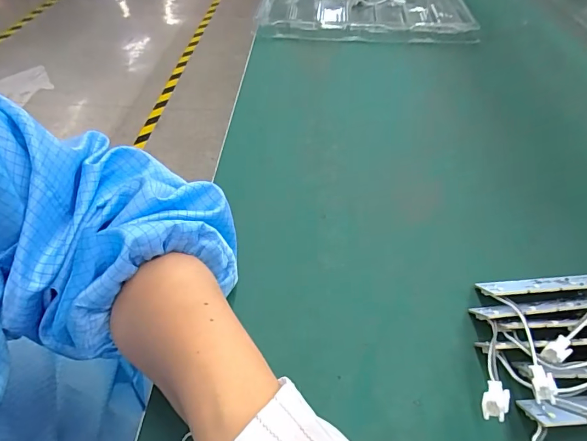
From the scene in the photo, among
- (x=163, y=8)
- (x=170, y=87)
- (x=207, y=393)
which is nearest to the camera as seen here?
(x=207, y=393)

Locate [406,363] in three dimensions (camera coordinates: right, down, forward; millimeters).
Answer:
(68, 85, 249)

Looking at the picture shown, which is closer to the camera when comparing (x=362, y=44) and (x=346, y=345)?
(x=346, y=345)

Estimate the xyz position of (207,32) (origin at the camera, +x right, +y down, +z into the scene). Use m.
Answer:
(-0.473, -1.037, 2.252)

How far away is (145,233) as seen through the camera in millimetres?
205

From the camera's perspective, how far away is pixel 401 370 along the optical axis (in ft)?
0.804

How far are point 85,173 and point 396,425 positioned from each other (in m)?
0.226

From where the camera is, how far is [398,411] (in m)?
0.231

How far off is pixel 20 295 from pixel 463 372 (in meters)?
0.252

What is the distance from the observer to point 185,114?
1886 mm

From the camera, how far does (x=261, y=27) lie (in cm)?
60.0

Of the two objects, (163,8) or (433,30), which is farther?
(163,8)

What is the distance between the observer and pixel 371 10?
26.02 inches

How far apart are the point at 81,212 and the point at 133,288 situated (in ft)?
0.192

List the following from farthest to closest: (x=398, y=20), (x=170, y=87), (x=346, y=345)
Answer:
(x=170, y=87)
(x=398, y=20)
(x=346, y=345)

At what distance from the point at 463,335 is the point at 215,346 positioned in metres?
0.166

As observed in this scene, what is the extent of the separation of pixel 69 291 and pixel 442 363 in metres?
0.214

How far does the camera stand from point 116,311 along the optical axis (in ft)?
0.726

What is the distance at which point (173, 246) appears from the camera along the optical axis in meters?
0.227

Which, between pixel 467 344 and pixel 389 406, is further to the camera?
pixel 467 344

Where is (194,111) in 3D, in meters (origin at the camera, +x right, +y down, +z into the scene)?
(-0.456, -0.501, 1.887)

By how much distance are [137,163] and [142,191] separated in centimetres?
4.9

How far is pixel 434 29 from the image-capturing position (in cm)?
58.0
